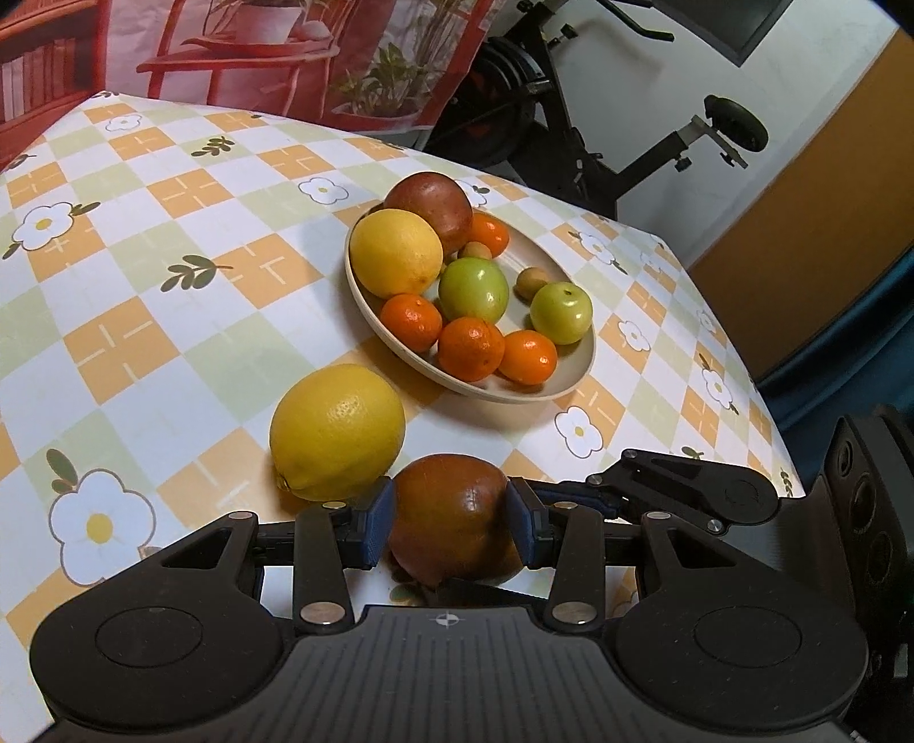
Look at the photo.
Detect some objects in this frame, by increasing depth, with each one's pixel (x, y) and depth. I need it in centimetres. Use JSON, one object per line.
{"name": "yellow round fruit", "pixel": [340, 428], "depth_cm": 16.2}
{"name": "yellow round fruit", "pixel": [392, 252], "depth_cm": 23.7}
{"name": "green apple", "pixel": [477, 287], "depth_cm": 25.7}
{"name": "green apple", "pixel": [562, 312], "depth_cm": 29.5}
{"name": "white plate", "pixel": [575, 361], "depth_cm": 30.1}
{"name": "small brown fruit", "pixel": [472, 248], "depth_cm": 30.8}
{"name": "small brown fruit", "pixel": [530, 280], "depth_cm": 32.7}
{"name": "black exercise bike", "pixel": [510, 107], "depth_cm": 110.7}

